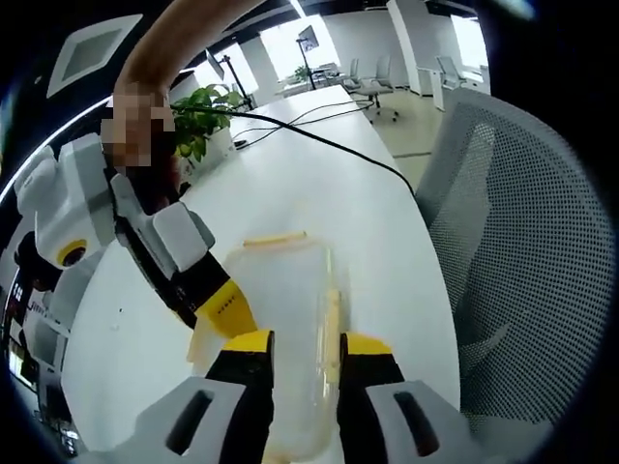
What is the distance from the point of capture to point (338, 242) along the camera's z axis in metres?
0.254

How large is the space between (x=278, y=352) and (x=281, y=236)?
16.2 cm

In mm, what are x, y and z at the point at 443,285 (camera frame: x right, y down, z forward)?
(141, 48, 173)

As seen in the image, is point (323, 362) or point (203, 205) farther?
point (203, 205)

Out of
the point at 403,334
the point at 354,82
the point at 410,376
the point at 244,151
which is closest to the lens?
the point at 410,376

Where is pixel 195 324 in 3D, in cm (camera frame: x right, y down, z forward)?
(-9.9, 7.6, 15.2)

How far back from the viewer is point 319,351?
0.172 metres

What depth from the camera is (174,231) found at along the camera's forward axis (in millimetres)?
83

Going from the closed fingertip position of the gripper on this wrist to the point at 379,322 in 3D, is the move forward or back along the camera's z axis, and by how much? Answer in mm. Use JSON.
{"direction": "forward", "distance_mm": 49}

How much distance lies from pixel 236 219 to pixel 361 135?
365 mm

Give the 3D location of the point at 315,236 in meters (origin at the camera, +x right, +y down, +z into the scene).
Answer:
(0.012, -0.004, 0.273)

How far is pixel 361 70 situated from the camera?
240.2cm

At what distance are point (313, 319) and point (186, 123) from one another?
0.666 meters

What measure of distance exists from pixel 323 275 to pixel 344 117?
0.599 metres

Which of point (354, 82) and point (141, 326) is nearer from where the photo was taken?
point (141, 326)

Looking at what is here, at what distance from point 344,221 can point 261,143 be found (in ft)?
1.725

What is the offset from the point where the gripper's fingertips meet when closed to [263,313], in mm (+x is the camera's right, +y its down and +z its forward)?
(-46, 33, 92)

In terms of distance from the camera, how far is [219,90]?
51.4 cm

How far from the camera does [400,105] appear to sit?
9.733 ft

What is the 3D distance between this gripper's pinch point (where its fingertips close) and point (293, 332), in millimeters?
83

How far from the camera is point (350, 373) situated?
0.207ft

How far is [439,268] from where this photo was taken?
187mm

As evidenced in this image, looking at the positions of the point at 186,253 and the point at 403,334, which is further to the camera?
the point at 403,334

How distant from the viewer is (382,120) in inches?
102.44

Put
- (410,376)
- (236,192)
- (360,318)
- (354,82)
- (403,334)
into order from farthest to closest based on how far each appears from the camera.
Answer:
(354,82), (236,192), (360,318), (403,334), (410,376)

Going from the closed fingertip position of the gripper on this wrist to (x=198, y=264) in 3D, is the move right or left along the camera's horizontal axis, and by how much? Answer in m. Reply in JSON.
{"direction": "left", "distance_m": 0.054}

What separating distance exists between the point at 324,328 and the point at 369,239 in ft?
0.392
